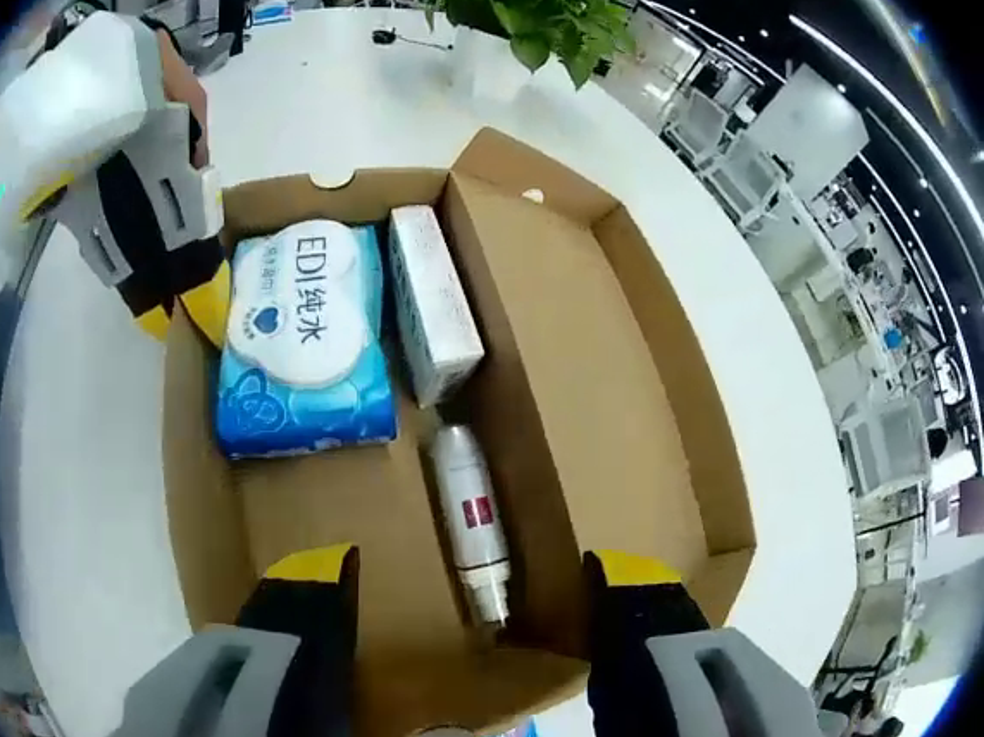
### Find the box @ (591, 405) in the image. Is the soft blue-and-white wipes pack to the right or left of it?
[A] right
[B] left
B

### Is the slim white bottle slimmer than 0.01 meters?
[A] Yes
[B] No
B

### Imagine someone sliding the soft blue-and-white wipes pack over to the slim white bottle. Right or left, in the image?
[A] left
[B] right
B

